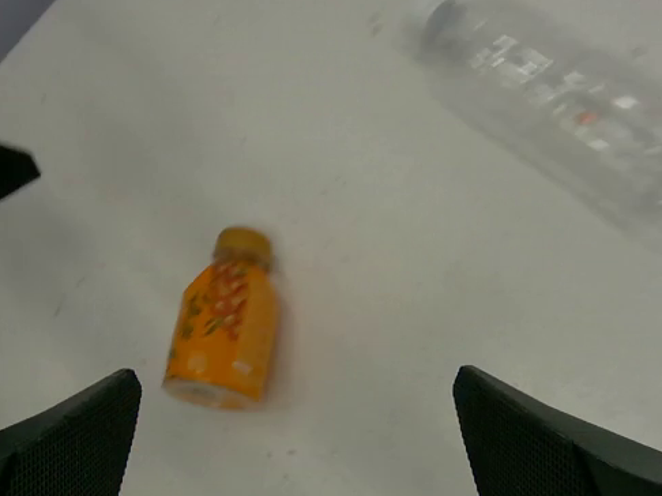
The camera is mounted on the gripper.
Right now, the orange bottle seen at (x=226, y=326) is 0.18 m from the gripper tips.
